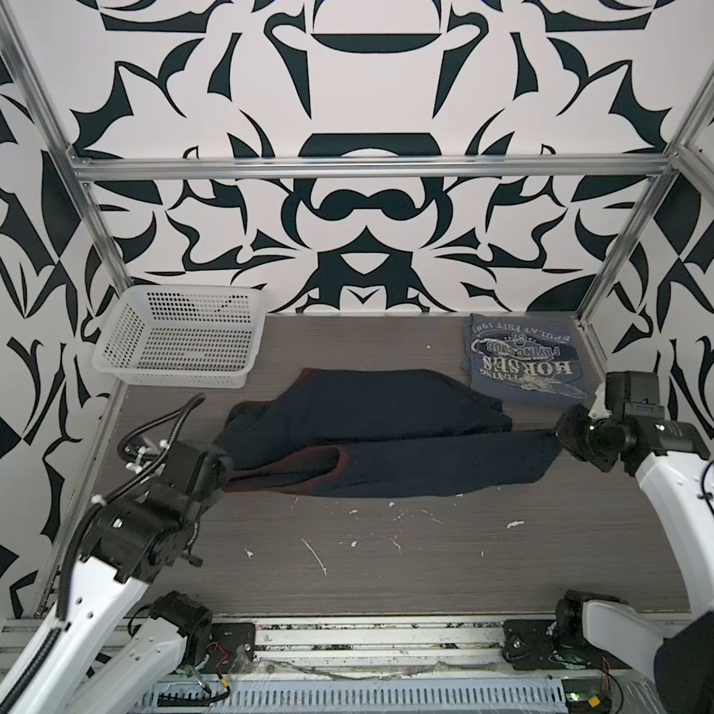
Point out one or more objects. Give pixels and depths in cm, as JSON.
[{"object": "white plastic laundry basket", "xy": [167, 334], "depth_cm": 118.8}]
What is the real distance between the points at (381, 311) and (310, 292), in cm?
20.2
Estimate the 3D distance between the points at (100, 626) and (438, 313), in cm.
103.7
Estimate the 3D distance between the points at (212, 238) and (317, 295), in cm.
29.6
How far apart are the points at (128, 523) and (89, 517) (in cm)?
4.8
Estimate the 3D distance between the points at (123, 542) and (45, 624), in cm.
9.0
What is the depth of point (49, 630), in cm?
42.3
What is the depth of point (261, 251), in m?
1.135
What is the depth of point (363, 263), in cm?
116.7
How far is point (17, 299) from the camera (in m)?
0.821
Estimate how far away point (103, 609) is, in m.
0.447
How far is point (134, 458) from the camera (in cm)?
61.3
